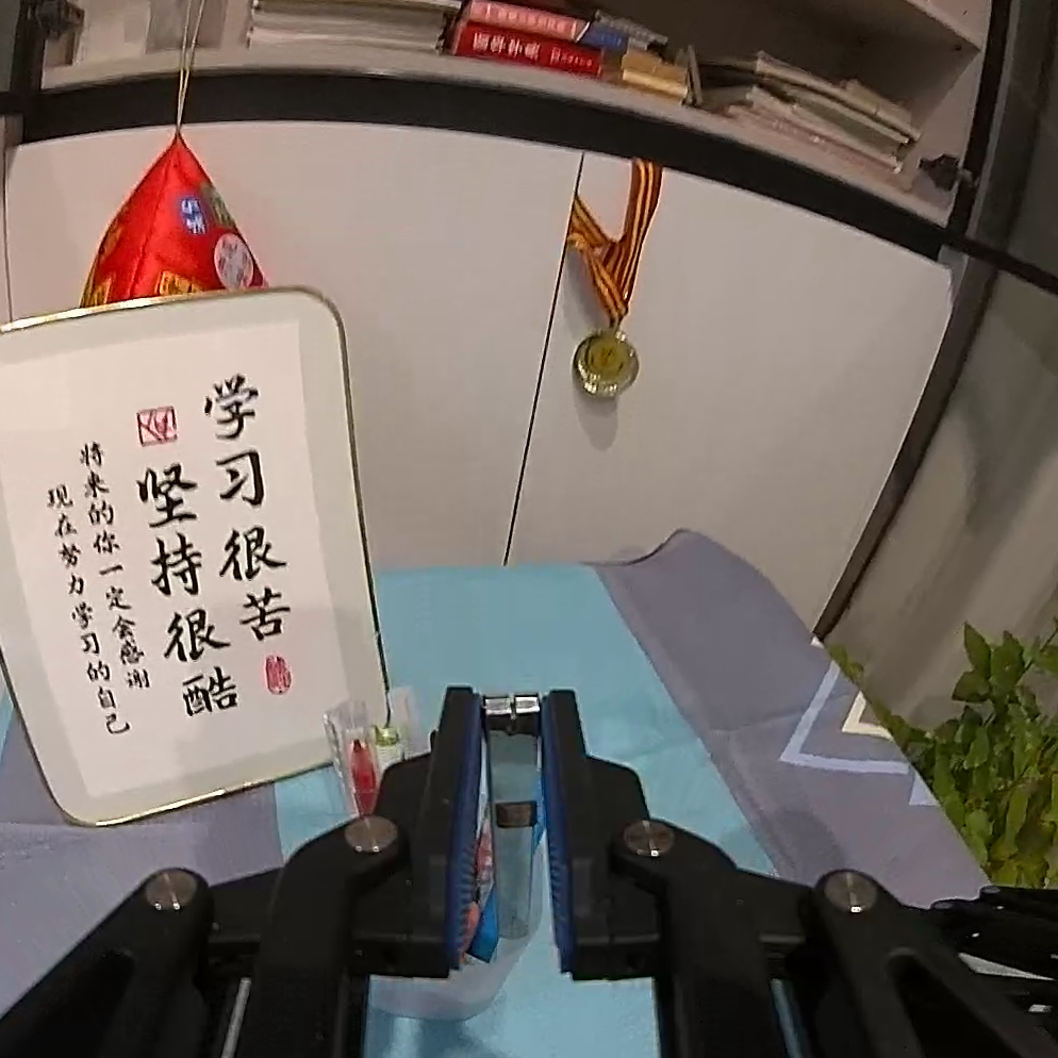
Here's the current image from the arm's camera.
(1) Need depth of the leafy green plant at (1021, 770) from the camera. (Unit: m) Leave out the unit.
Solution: 0.530
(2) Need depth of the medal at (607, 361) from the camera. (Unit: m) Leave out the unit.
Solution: 0.610
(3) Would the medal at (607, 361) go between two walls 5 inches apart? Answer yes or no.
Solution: Yes
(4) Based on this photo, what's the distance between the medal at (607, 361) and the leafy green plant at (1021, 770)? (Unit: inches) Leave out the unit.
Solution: 25.2
